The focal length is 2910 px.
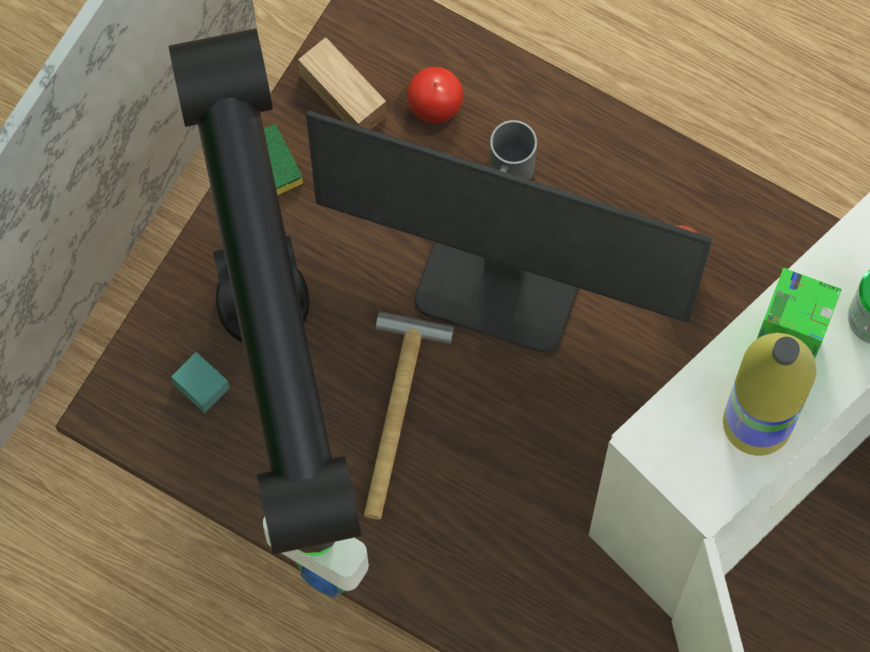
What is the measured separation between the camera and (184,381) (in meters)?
4.138

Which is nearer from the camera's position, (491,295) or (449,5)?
(491,295)

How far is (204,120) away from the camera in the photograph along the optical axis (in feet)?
11.703

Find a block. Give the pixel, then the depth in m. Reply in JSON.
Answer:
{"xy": [341, 85], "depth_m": 4.252}

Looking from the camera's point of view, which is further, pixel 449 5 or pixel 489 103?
pixel 449 5

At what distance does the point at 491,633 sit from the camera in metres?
4.070

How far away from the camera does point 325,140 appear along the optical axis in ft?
12.802

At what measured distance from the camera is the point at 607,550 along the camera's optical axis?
409.1 centimetres

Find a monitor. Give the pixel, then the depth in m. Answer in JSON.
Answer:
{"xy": [503, 236], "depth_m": 4.026}

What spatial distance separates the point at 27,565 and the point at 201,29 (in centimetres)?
92.0

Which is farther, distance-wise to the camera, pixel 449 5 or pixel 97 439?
pixel 449 5

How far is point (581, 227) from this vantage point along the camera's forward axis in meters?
3.889

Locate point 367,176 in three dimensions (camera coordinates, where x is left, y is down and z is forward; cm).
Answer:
(9.2, -20.5, 397.9)

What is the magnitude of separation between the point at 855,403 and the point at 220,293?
3.046 feet

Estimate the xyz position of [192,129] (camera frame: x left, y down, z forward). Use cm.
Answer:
(40.7, -33.0, 488.0)

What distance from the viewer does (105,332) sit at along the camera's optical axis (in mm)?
4870

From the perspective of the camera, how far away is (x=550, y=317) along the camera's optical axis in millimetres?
4199

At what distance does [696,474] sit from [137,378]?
946 millimetres

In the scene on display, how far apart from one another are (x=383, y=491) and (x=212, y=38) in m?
0.816
